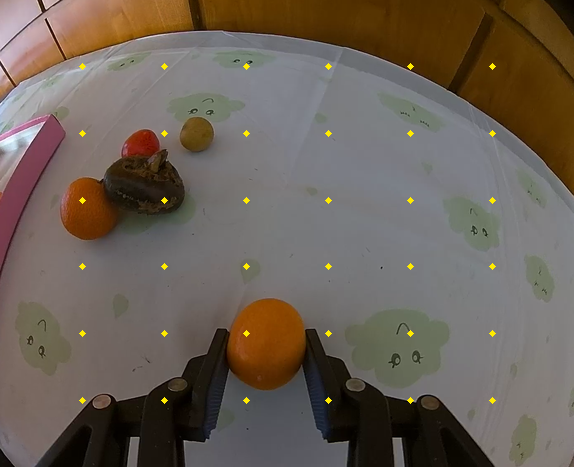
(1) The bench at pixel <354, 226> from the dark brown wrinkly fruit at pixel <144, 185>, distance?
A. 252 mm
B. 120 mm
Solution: B
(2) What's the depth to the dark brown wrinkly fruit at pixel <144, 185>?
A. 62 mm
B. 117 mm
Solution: B
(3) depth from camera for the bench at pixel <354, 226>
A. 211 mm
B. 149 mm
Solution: B
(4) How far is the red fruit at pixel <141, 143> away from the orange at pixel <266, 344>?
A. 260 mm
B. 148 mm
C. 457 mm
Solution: B
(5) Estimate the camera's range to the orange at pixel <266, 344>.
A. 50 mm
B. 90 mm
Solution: B
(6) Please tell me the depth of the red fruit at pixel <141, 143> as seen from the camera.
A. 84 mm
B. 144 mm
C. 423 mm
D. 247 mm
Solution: B
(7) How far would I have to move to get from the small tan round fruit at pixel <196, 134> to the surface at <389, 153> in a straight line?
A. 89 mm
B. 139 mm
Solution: B
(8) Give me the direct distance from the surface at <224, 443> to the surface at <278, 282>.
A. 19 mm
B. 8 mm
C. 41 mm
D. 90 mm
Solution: D
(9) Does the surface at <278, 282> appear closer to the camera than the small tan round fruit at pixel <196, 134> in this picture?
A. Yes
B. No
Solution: A
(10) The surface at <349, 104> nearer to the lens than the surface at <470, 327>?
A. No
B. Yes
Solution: A
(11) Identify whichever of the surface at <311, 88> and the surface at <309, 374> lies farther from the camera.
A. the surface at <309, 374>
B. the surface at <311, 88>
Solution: B
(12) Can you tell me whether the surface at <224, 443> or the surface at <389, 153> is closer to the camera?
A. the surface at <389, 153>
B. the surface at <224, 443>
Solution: B
